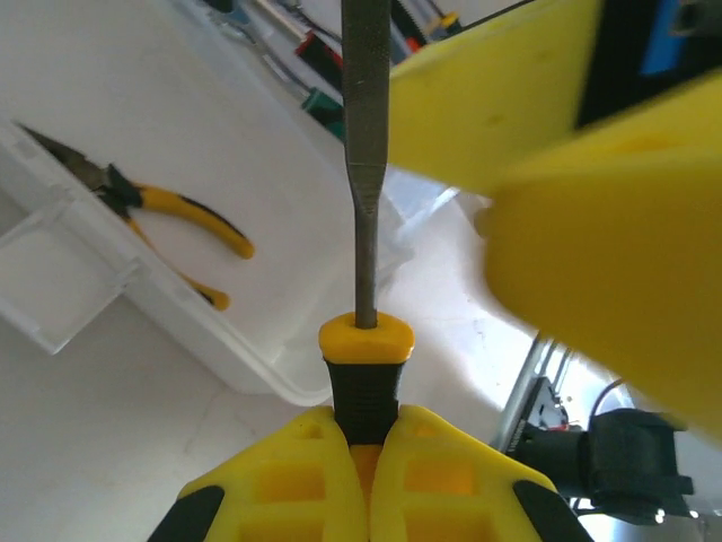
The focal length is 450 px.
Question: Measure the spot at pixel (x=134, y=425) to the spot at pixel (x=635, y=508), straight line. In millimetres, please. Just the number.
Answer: 380

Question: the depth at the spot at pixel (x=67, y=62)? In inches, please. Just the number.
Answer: 9.8

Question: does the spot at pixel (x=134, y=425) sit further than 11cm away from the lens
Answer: Yes

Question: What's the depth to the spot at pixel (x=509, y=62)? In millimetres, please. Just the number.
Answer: 103

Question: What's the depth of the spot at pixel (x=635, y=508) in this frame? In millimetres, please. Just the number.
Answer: 356

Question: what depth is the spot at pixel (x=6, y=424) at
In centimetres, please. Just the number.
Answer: 19.8

